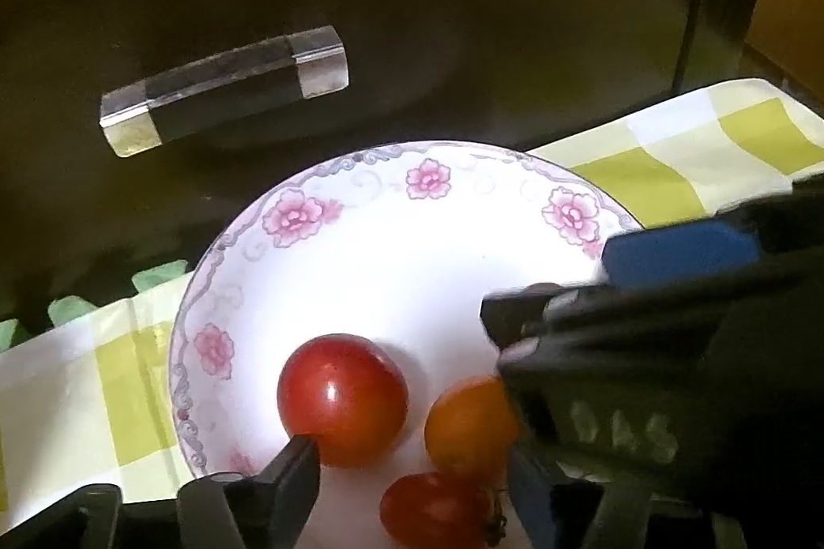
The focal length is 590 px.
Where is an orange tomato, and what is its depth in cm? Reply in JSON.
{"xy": [468, 430], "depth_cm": 17.7}
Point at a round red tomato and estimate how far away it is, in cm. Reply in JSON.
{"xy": [341, 392], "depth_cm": 17.5}
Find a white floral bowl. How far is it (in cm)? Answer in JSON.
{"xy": [385, 246], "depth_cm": 24.8}
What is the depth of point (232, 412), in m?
0.20
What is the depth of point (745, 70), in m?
0.77
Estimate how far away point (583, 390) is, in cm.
9.2
